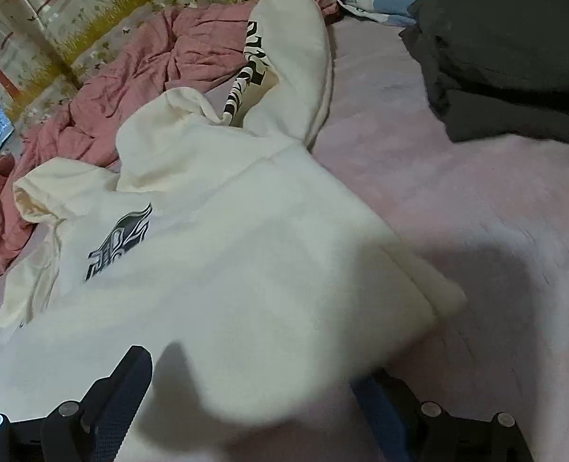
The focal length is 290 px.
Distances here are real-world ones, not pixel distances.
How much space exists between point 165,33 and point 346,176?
0.740 meters

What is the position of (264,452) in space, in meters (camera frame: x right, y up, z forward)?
(-0.006, -0.086, 0.089)

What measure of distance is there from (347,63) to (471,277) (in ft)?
1.051

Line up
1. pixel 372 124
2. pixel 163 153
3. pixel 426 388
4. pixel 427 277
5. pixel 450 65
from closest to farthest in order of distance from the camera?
1. pixel 426 388
2. pixel 427 277
3. pixel 450 65
4. pixel 372 124
5. pixel 163 153

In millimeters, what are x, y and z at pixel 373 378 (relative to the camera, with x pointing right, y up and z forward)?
(31, -48, 85)

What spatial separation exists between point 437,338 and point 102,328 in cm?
18.0

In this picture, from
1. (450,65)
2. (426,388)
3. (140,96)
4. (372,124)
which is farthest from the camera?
(140,96)

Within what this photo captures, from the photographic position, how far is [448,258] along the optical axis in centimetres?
11.8

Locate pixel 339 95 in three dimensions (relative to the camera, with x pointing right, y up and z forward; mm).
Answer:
(58, 138, 269)

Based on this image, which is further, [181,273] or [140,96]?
[140,96]

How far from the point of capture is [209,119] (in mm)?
265

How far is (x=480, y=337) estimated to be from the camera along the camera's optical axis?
8.9 cm

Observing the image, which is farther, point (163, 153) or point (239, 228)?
point (163, 153)

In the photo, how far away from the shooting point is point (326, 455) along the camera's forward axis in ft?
0.270

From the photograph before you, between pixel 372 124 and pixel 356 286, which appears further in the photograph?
pixel 372 124

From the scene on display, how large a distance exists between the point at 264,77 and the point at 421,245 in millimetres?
299

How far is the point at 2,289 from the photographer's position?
0.487 meters

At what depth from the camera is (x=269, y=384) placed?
101 mm

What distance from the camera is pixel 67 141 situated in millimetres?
566

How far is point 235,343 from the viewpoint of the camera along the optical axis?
0.115m

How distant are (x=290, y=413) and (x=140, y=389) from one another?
0.059 metres

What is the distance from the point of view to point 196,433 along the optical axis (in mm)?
97

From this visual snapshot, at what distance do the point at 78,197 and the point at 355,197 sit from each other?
451mm
